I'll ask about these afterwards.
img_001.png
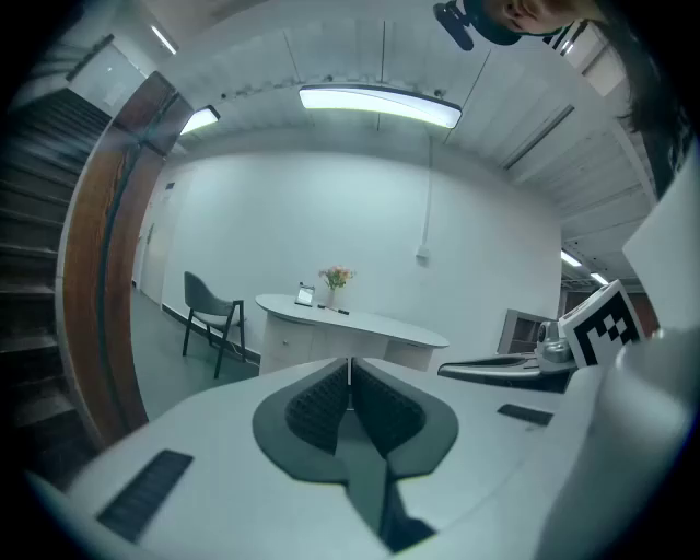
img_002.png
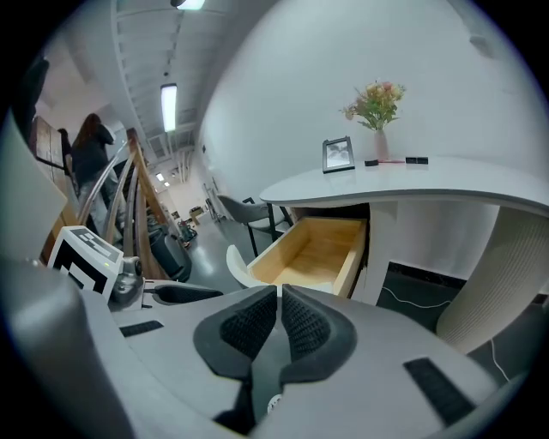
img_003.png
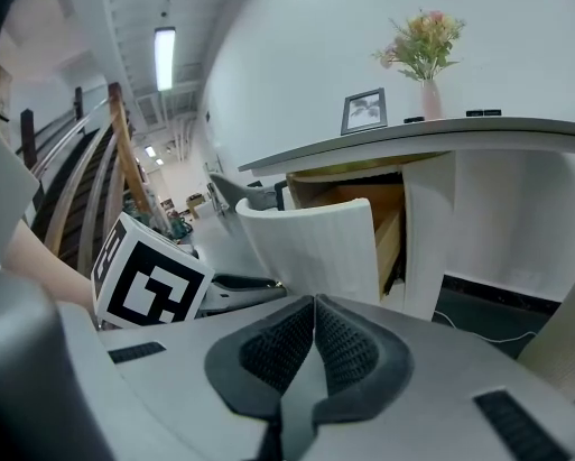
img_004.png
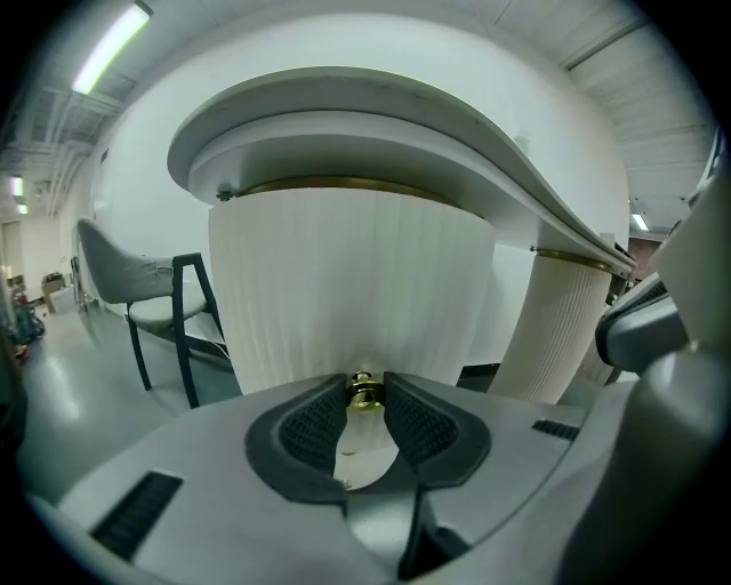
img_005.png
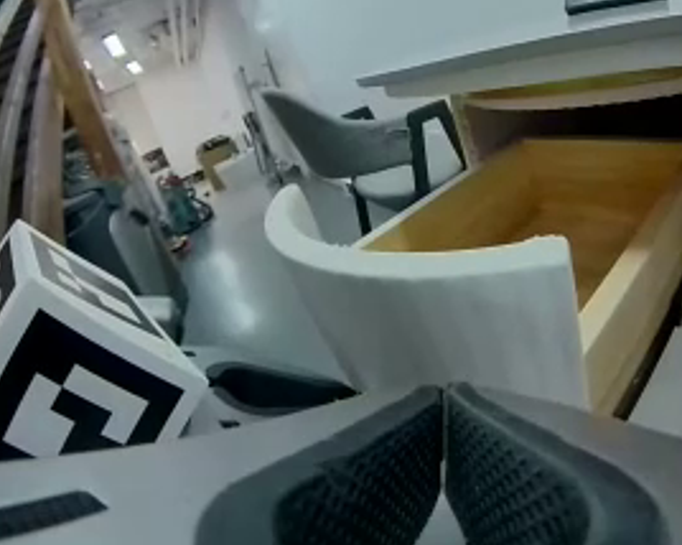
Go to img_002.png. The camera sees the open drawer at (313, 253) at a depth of 0.45 meters.
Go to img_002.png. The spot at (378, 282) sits 0.43 meters from the camera.
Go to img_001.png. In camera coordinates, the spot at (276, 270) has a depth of 1.44 meters.
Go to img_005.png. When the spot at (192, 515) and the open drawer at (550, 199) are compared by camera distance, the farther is the open drawer at (550, 199).
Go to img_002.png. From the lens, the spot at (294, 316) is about 0.08 meters away.
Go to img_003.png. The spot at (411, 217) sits 0.22 meters from the camera.
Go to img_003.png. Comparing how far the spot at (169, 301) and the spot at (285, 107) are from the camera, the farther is the spot at (285, 107).
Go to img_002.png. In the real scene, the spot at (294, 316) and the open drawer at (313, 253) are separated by 0.39 meters, point to point.
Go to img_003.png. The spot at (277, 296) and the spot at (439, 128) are 0.24 meters apart.
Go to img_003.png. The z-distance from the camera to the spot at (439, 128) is 0.08 meters.
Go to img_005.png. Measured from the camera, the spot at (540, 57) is 0.16 meters away.
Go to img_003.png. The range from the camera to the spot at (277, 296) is 0.21 meters.
